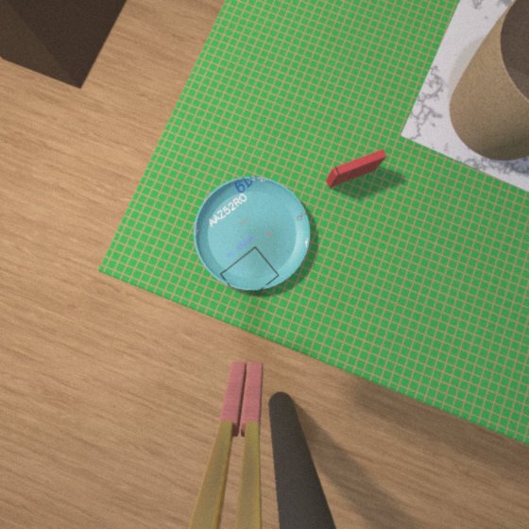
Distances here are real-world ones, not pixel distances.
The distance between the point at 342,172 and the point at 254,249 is 13 centimetres.
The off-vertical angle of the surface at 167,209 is 90 degrees.
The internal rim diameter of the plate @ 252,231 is 13 centimetres.
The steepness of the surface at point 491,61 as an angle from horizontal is 87 degrees.
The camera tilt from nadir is 7 degrees.
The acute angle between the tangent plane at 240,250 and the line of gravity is 90 degrees.
